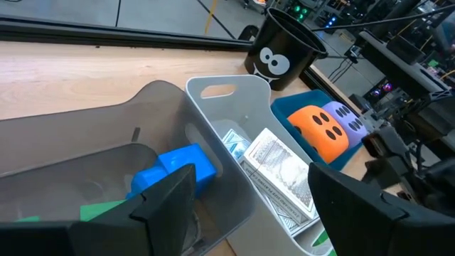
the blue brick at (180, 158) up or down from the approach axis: Down
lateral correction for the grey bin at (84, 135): 5.3 inches left
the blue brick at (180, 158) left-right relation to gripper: Left
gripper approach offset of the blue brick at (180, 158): 2.6 inches
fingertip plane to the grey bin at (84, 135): 3.4 inches
